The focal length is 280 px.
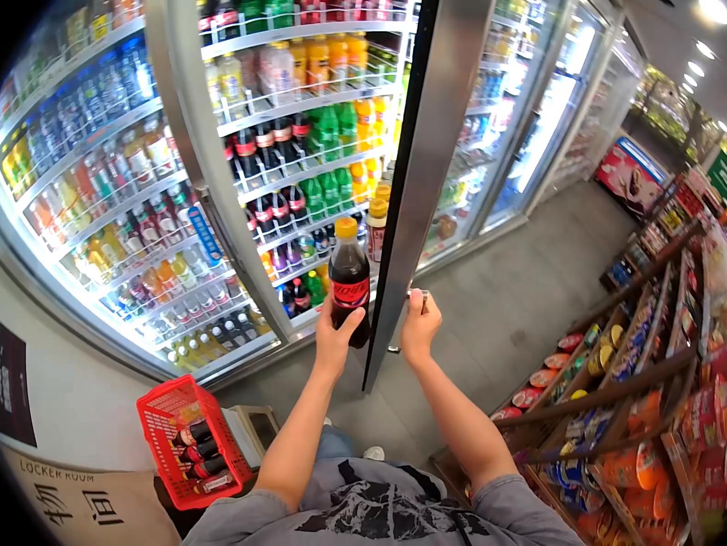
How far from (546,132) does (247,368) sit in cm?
260.7

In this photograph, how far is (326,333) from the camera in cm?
42.9

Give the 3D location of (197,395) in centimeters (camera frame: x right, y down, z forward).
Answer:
(-51.8, 37.4, 69.5)

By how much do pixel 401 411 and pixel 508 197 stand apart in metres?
1.87

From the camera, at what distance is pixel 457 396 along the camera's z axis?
16.27 inches

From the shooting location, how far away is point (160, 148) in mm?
585

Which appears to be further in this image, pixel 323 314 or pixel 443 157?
pixel 323 314

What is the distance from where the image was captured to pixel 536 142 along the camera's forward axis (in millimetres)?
1715

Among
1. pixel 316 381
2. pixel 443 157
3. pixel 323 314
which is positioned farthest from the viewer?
pixel 323 314

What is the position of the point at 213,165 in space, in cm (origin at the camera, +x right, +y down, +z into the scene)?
(-37.3, -25.9, 58.1)

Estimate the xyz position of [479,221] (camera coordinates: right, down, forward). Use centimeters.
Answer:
(77.3, -34.2, 174.5)

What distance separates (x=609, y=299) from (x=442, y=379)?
2623 mm

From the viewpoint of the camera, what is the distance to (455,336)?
1686 mm

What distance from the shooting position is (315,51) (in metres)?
0.68

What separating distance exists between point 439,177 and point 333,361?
312 millimetres

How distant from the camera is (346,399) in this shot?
1555 mm

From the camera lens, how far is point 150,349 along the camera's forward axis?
1004 millimetres

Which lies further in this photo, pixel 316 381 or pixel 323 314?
pixel 323 314

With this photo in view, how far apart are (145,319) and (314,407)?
97.5 cm

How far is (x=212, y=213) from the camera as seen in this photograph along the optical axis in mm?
612

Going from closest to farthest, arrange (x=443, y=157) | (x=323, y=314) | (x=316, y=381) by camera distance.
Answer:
(x=443, y=157), (x=316, y=381), (x=323, y=314)

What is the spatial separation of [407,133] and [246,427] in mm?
1146
